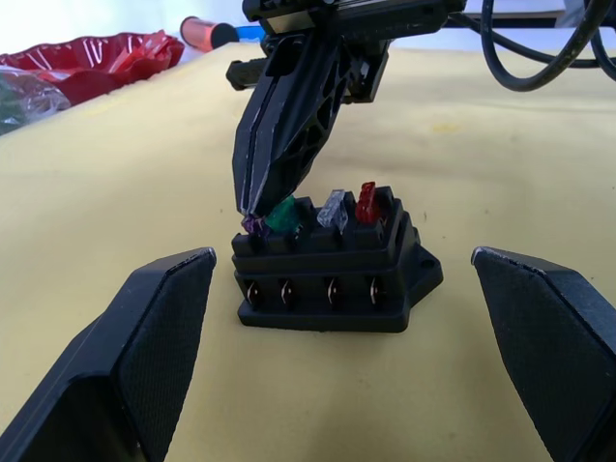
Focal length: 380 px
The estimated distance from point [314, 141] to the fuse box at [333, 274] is 5.4 cm.
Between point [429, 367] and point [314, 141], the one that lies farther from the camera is point [314, 141].
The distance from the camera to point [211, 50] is 59.6 cm.
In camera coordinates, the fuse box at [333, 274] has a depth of 13.4 cm.
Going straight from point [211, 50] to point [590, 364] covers 64.6 cm.
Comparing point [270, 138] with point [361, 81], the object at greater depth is point [361, 81].
